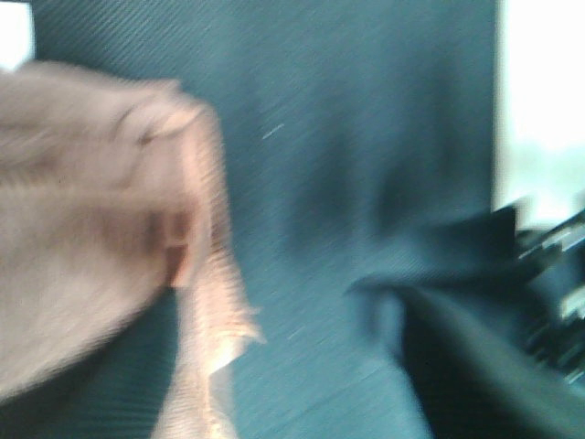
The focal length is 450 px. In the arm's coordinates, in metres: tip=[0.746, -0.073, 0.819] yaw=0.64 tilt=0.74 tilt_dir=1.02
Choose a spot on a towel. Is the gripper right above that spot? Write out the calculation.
Towel: at (81, 239)
Going straight down, the gripper lands at: (156, 259)
Offset right in the picture: about -0.027 m
Offset up in the picture: about 0.011 m
Picture right, in the arm's axes = (cos(yaw), sin(yaw)) = (cos(0.64), sin(0.64)) = (0.802, 0.597)
Picture up, in the arm's axes = (-sin(yaw), cos(yaw)) = (-0.597, 0.802)
Move = offset right * picture right + offset up * picture up = -0.027 * (0.802, 0.597) + 0.011 * (-0.597, 0.802) = (-0.028, -0.007) m
Goal = tip + move = (0.746, -0.073) + (-0.028, -0.007) = (0.718, -0.080) m
Distance to move = sqrt((-0.028)^2 + (-0.007)^2) = 0.029 m
Lined up (within 0.02 m)? 0.029 >= 0.02, so no
